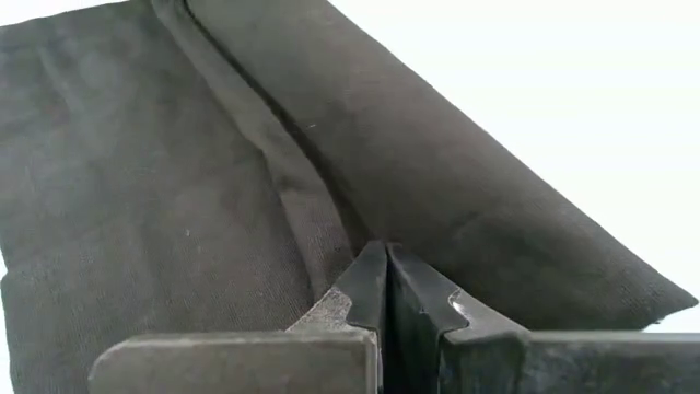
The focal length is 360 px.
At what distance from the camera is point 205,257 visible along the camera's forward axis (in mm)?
130

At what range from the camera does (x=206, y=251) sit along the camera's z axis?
0.429 feet

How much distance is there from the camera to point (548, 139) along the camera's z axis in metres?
0.133

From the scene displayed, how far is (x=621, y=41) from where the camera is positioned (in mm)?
158

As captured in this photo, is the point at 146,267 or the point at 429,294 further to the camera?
the point at 146,267

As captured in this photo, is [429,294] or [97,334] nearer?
[429,294]

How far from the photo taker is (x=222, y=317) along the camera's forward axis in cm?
11.9

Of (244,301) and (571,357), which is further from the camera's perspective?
(244,301)

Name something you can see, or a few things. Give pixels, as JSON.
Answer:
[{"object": "towel", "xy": [329, 234]}]

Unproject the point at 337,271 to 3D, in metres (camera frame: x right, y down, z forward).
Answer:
(-0.005, 0.025, 0.121)

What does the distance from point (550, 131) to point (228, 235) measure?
0.423 feet

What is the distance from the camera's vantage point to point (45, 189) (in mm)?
145

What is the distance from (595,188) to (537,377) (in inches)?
4.47

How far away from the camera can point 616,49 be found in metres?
0.156

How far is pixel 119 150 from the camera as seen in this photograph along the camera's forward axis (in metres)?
0.154

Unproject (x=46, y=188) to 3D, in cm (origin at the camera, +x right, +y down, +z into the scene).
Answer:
(-12.7, -0.5, 14.5)

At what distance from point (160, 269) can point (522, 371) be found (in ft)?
0.417

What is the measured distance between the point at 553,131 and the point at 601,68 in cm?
4.5
